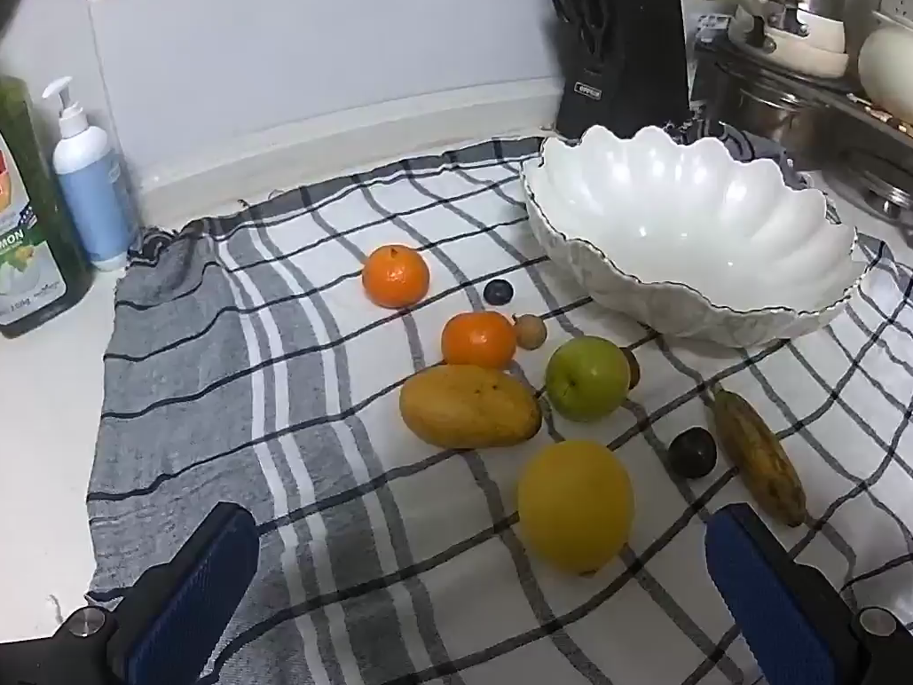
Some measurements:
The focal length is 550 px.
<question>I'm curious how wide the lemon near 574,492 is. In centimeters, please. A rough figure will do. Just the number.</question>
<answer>5</answer>
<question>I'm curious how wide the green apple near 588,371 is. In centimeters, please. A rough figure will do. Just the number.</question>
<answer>5</answer>
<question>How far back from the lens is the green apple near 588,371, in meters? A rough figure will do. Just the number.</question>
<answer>0.30</answer>
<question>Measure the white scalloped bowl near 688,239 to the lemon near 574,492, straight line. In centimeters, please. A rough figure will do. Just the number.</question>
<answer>32</answer>
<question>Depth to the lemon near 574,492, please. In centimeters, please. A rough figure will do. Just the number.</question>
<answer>23</answer>
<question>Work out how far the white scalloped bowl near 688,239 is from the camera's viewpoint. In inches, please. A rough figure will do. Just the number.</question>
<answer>18</answer>
